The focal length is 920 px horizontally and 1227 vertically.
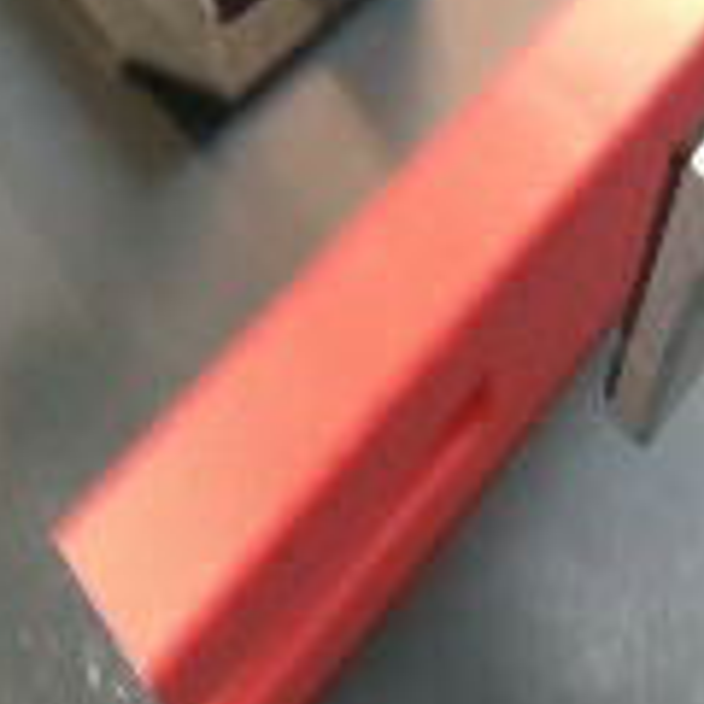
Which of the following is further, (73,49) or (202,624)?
(73,49)

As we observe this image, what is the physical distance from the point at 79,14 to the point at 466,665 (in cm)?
14.7

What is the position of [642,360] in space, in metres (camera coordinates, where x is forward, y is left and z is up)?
(0.126, -0.040, -0.001)

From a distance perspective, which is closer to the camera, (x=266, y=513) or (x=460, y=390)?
(x=266, y=513)

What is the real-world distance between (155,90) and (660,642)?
6.84 inches

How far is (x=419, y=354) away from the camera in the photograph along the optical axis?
0.484 feet

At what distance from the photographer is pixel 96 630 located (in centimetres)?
19.9

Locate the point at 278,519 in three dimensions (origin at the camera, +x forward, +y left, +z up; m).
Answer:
(0.138, 0.011, -0.019)

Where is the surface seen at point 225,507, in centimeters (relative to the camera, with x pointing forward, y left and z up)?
(13.9, 1.9, -1.7)

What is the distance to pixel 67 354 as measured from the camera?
22.8 centimetres

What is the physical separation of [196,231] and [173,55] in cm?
3.5

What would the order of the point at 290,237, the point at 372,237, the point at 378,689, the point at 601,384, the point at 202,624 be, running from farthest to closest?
the point at 290,237 > the point at 601,384 > the point at 378,689 > the point at 372,237 > the point at 202,624

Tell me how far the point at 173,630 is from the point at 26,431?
10.4 cm

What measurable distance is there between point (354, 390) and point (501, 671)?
0.230 feet

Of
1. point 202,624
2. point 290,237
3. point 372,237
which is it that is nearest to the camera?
point 202,624

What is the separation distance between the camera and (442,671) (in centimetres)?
19.0

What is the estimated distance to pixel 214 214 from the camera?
24.4 centimetres

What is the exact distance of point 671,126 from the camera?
18.2 cm

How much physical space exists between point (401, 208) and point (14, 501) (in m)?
0.11

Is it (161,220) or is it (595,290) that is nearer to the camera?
(595,290)

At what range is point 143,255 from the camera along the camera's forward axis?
239 mm

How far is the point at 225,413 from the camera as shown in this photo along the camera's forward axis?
0.476ft

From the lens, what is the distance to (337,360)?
14.8 centimetres
